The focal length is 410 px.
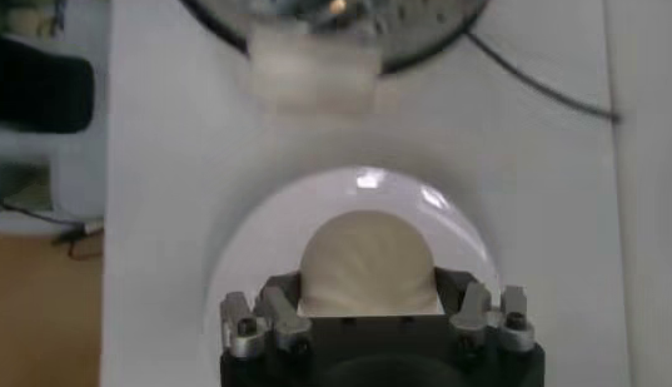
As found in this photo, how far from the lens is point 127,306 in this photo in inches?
17.03

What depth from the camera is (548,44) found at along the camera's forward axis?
50.0cm

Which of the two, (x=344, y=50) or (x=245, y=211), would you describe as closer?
(x=344, y=50)

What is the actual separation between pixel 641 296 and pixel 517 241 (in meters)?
0.157

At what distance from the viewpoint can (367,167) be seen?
0.444 metres

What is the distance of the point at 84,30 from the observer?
951 millimetres

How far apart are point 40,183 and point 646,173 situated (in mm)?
1191

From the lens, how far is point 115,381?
42.5 cm

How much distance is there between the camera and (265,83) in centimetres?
26.5

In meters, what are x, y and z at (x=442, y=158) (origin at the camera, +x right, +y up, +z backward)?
(0.125, 0.041, -0.476)

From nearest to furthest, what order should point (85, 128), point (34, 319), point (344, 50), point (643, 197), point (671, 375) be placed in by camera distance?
1. point (344, 50)
2. point (671, 375)
3. point (643, 197)
4. point (85, 128)
5. point (34, 319)

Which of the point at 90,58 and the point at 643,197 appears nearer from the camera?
the point at 643,197

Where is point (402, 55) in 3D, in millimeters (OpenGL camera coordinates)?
(49, 102, -302)

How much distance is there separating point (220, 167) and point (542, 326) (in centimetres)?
41.0

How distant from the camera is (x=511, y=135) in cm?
48.5

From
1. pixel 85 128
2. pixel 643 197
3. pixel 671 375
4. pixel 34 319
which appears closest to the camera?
pixel 671 375

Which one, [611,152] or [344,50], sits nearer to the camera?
[344,50]

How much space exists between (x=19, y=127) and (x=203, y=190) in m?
0.667

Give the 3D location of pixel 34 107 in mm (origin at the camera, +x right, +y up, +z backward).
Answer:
(-603, 173, -853)

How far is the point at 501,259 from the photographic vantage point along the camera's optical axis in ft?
1.545

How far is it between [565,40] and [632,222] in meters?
0.239

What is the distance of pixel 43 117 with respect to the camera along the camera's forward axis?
873 mm

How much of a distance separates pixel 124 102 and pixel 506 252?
18.01 inches
